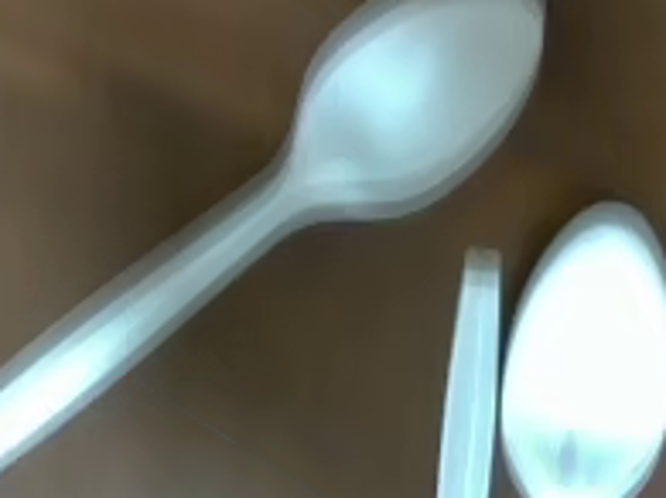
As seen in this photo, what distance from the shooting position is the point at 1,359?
24.3cm

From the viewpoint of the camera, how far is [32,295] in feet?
0.806

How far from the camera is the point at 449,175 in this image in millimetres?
256

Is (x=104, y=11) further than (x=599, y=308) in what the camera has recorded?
Yes

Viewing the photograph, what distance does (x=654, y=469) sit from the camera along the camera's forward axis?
246 mm

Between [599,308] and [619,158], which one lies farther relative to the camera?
[619,158]

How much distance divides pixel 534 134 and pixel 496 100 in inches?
0.63

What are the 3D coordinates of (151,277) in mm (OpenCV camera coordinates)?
(-40, 7, 248)

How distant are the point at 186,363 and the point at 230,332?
12 millimetres

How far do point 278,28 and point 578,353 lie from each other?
0.101m

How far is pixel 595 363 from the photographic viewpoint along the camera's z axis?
0.783 ft

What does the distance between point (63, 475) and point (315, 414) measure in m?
0.056

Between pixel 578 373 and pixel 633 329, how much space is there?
0.050 feet

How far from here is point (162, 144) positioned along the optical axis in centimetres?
25.4

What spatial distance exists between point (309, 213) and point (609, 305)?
69 millimetres

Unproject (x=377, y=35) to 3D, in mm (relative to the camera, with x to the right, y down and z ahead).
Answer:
(10, -46, 249)

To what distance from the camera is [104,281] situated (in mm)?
247

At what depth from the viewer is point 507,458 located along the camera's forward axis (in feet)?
0.800

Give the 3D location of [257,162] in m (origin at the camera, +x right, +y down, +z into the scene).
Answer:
(-0.017, -0.019, 0.254)

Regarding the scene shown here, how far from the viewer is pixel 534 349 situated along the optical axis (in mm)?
239
